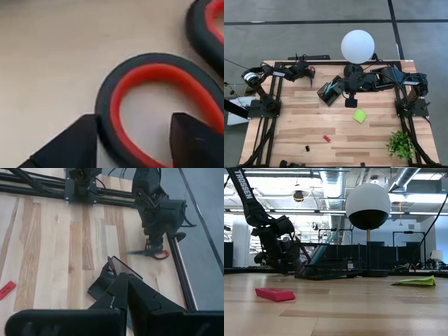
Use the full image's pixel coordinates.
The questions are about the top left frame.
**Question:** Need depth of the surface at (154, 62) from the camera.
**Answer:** Approx. 105mm

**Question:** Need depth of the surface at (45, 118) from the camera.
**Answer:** Approx. 105mm

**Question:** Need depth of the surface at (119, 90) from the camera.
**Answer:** Approx. 103mm

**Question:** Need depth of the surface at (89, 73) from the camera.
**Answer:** Approx. 109mm

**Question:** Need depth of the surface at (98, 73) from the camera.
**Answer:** Approx. 109mm

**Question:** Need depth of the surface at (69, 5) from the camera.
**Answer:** Approx. 115mm

